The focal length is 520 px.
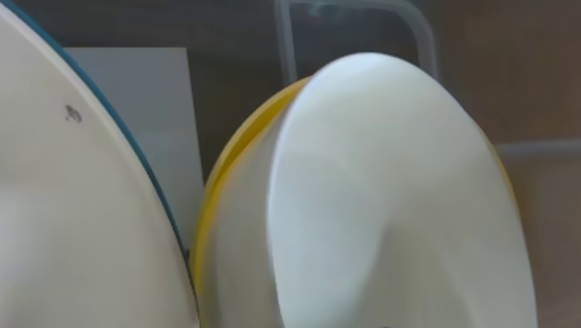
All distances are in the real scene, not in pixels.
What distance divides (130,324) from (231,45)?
118mm

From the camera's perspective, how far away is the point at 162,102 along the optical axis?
7.44 inches

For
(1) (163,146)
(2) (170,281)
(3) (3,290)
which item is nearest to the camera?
(2) (170,281)

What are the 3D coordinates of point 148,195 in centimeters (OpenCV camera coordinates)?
(-3.1, 0.7, 11.4)

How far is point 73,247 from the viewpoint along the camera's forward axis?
129mm

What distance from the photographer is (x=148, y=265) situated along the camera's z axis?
119mm

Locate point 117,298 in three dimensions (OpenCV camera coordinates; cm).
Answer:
(-4.1, 3.2, 12.5)

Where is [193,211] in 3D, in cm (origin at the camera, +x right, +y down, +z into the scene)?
(-3.5, 1.7, 18.9)

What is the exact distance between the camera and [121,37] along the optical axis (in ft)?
0.612

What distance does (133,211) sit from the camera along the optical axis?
117 millimetres

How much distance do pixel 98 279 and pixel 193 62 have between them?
0.097 meters

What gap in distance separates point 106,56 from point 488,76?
16.3 centimetres

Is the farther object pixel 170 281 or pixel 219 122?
pixel 219 122

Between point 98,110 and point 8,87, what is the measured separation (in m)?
0.022

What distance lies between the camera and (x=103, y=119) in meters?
0.112

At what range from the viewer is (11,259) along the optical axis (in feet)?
0.444

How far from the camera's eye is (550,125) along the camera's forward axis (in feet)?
0.683

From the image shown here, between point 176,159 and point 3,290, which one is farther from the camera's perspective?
point 176,159

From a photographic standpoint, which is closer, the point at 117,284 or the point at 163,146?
the point at 117,284

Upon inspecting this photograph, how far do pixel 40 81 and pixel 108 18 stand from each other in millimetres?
82

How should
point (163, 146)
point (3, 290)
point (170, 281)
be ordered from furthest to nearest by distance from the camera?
point (163, 146)
point (3, 290)
point (170, 281)

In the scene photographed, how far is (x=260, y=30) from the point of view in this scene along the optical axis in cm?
21.0
